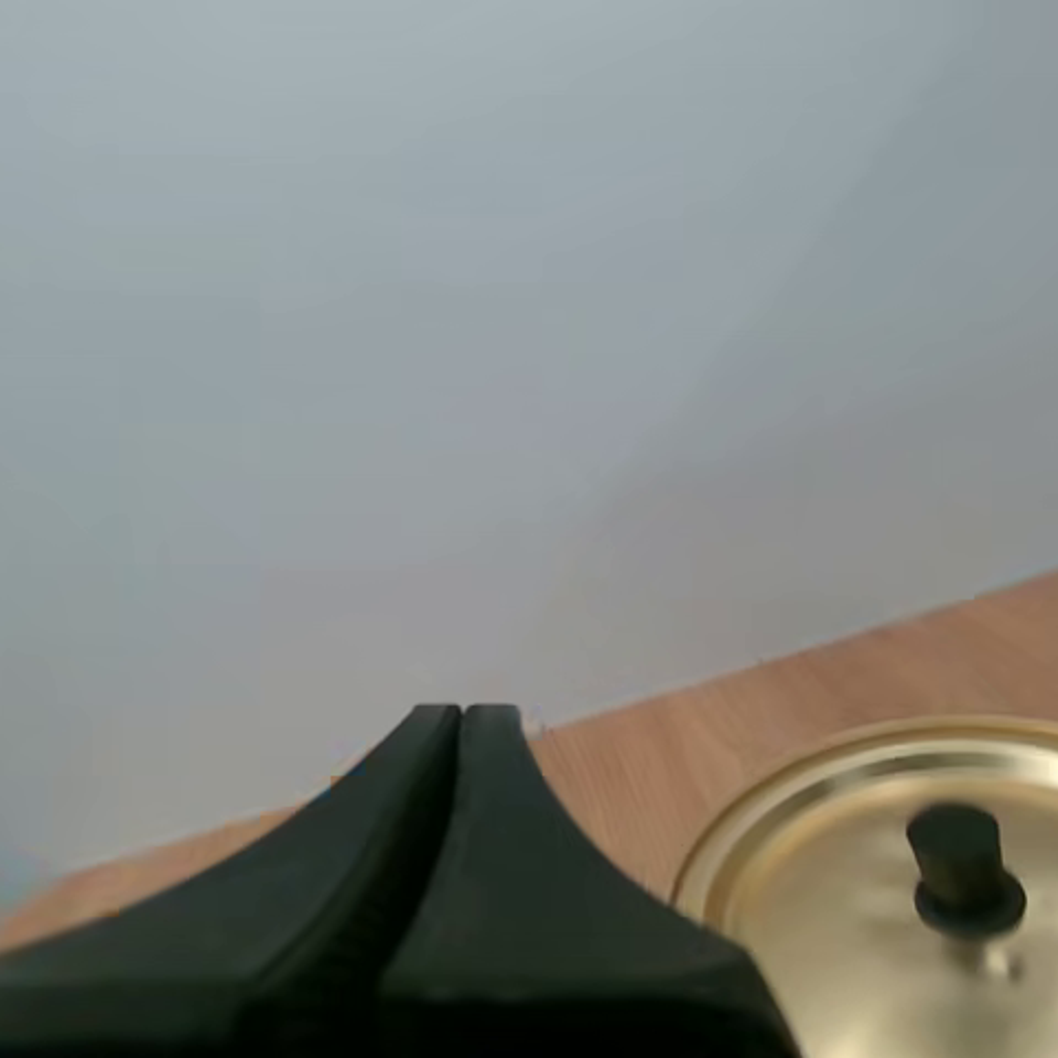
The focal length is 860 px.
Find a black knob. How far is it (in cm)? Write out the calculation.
Position in the image: (970, 898)
Edge pixels: (918, 888), (1000, 856)
Size in pixels = sqrt((1000 - 918)**2 + (888 - 856)**2) = 88 px
Actual size ~ 2.2 cm
Depth = focal length * actual size / size in pixels = 860 * 2.2 / 88 = 21.5 cm
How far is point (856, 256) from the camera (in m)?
0.45
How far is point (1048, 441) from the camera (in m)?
0.50
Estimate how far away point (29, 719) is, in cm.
48.9
